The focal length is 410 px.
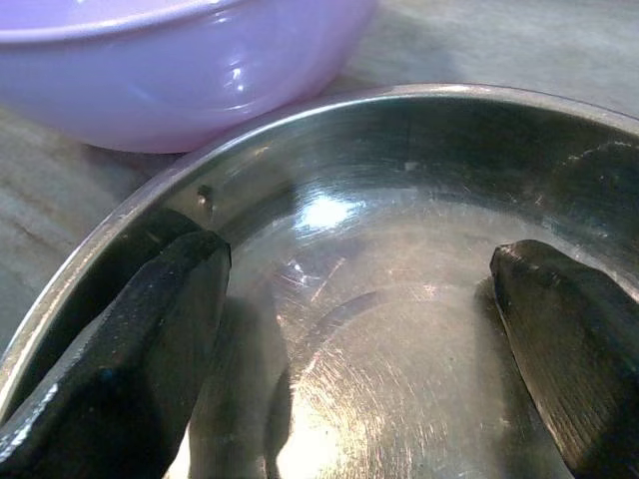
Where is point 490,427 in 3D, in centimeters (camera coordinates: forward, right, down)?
(8.7, 3.7, 4.2)

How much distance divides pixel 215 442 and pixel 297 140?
0.07 metres

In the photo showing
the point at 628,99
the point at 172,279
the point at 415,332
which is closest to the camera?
the point at 172,279

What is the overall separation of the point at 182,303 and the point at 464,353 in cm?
6.6

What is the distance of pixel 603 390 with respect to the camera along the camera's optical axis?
0.198 feet

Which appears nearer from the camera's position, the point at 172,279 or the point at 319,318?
the point at 172,279

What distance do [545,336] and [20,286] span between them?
134 mm

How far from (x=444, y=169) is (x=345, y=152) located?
1.12 inches

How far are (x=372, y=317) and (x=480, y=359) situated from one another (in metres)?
0.03

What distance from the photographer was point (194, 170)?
95 mm

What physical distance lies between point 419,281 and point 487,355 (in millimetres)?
24

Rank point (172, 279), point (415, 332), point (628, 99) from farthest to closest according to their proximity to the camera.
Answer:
point (628, 99) → point (415, 332) → point (172, 279)

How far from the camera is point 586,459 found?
0.07 m

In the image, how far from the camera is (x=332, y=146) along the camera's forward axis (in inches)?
4.23

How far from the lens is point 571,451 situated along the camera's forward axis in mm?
68

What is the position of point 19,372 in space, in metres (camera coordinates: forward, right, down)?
(0.070, -0.052, 0.024)

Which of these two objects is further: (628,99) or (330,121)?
(628,99)

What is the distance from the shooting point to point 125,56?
0.09 m

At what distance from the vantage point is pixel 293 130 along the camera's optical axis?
0.10m

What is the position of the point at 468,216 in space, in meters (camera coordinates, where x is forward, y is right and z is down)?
(0.114, 0.043, -0.005)

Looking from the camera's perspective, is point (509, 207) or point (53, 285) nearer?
point (53, 285)

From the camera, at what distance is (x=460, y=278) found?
0.11m

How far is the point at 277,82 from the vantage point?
0.12m
